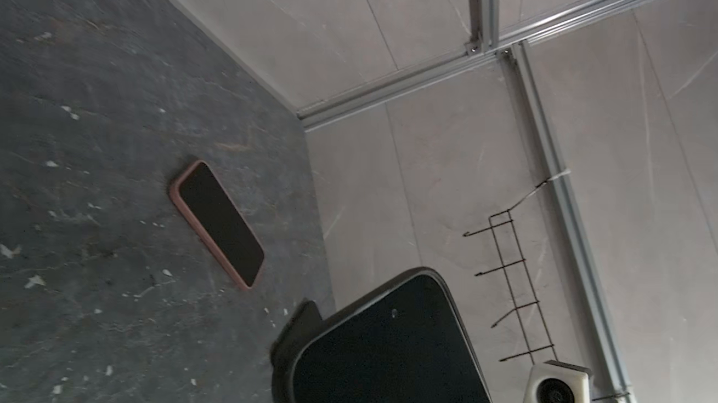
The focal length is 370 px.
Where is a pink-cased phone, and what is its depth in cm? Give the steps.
Location: (216, 222)
Opposite edges: (182, 171), (255, 281)
Size in the image = sqrt((255 - 182)**2 + (281 - 171)**2) = 132 px
Physical size ~ 15.0 cm
Distance from the camera = focal length * physical size / size in the image = 370 * 15.0 / 132 = 42.0 cm
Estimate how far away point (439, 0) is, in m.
0.626
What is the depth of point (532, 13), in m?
0.705
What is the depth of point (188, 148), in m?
0.440
